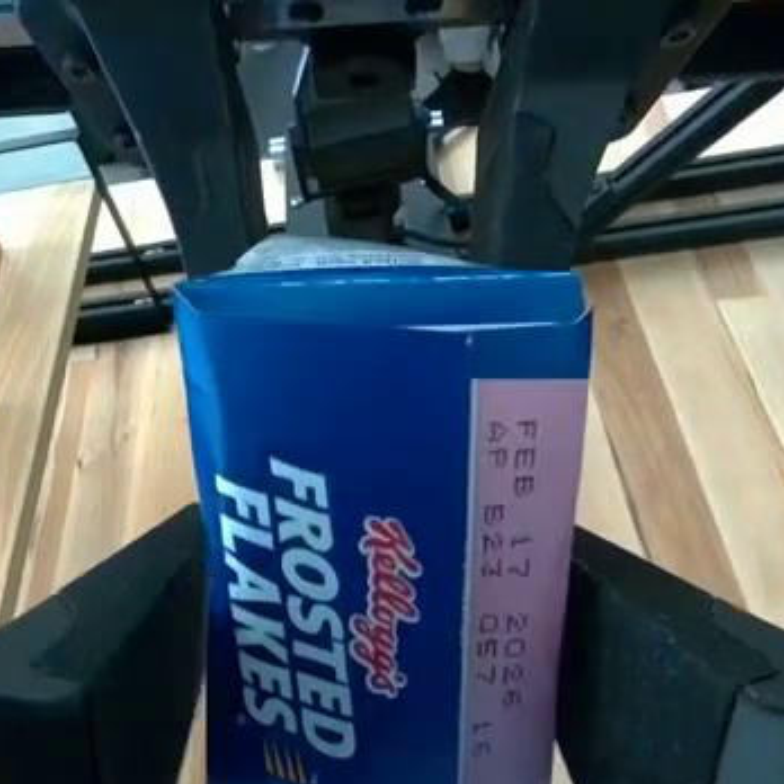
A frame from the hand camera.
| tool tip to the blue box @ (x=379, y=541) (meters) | 0.03 |
